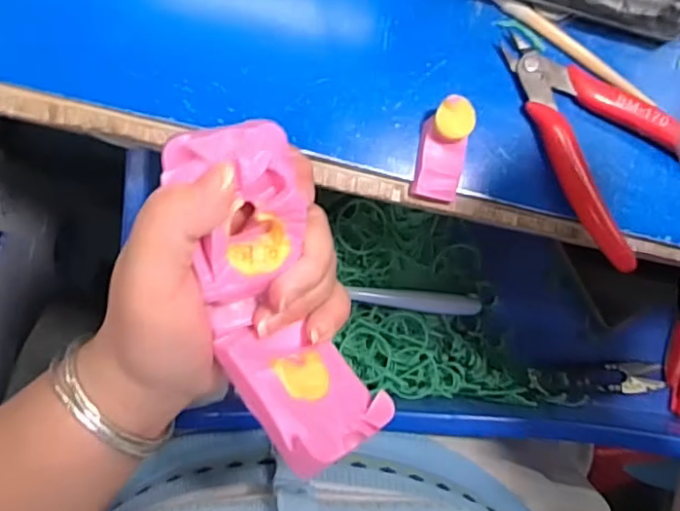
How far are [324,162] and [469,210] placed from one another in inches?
2.97

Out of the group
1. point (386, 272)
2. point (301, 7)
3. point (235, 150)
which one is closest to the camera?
point (235, 150)

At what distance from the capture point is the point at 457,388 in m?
0.425

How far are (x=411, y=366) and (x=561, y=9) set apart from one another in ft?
0.797

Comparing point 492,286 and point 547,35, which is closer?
point 547,35

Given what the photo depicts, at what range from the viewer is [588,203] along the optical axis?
29.4 cm

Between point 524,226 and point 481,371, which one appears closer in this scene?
point 524,226

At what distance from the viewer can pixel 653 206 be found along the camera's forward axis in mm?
300

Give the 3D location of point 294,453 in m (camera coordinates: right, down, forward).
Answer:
(-0.017, 0.072, 0.223)

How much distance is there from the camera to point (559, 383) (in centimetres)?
44.2

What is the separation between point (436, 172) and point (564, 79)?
0.079 meters

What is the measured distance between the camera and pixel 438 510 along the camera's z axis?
0.286 meters

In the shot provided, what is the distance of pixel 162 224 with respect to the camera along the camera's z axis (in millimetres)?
202

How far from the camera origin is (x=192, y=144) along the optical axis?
214mm

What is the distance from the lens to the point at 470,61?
30.1 centimetres

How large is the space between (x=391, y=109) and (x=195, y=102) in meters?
0.094

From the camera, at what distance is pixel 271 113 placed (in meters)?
0.292

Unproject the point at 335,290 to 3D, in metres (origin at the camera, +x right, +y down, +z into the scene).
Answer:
(-0.002, 0.015, 0.267)

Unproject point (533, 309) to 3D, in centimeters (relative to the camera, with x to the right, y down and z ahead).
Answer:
(14.1, 3.9, 44.7)

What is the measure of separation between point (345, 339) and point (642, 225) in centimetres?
20.2

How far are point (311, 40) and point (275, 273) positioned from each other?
126 millimetres

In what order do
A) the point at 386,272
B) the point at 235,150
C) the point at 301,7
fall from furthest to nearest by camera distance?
1. the point at 386,272
2. the point at 301,7
3. the point at 235,150
